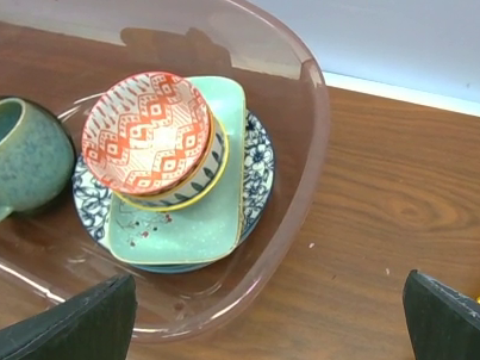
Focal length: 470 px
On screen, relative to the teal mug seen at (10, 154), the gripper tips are lower.
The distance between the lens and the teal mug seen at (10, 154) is 0.442 m.
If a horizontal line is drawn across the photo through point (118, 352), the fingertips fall above it.
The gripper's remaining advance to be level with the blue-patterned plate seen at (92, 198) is 0.259 m.
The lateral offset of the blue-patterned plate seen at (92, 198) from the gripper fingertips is 0.191 m to the left.
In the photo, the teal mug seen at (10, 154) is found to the left of the gripper.
